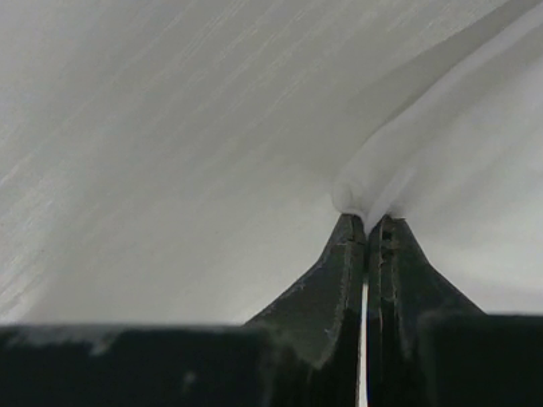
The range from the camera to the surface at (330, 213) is 6.4 in.
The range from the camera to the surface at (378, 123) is 5.8 in.
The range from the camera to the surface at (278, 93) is 5.7 in.
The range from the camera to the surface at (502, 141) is 5.7 in.
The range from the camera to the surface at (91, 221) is 6.7 in.
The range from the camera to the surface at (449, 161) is 5.9 in.
